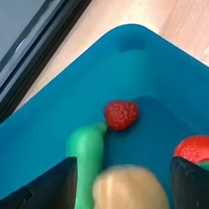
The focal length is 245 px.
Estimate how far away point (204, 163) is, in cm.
12.2
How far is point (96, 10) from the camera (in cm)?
27.1
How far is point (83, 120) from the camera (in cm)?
19.1
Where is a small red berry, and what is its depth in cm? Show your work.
Location: (121, 114)
Edges: (105, 115), (137, 115)
Size in the image = 137 - 105 = 32 px
Real size ~ 2.5 cm
Depth = focal length * real size / size in the image = 245 * 2.5 / 32 = 19.1 cm
